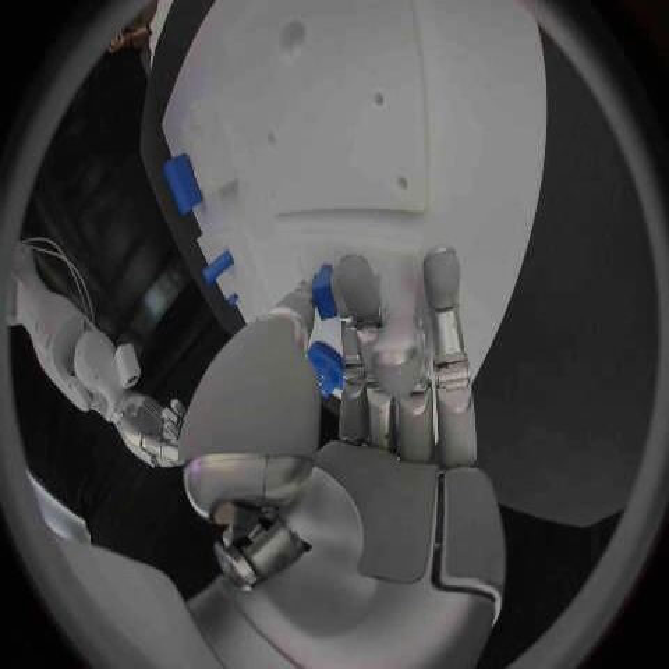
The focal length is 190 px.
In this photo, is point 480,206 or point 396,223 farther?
point 396,223

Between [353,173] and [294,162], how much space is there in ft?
0.127

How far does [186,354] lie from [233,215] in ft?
4.742

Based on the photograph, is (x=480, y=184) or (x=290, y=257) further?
(x=290, y=257)

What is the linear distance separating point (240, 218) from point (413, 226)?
0.557 ft

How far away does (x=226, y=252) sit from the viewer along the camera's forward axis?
19.8 centimetres

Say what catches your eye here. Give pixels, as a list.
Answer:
- board (404, 126)

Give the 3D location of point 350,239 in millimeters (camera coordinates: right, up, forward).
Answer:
(8, 46, 109)

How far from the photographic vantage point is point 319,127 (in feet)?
0.236

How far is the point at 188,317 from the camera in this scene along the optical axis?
1116mm

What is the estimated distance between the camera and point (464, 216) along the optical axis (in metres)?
0.068

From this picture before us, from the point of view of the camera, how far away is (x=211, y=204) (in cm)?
18.8

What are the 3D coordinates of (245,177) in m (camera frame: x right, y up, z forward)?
(-0.077, 0.106, 0.129)

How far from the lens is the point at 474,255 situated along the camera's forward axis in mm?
75

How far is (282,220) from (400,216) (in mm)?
94

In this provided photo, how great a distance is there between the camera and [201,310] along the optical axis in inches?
47.05

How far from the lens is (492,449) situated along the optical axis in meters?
0.153

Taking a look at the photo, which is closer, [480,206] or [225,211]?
[480,206]
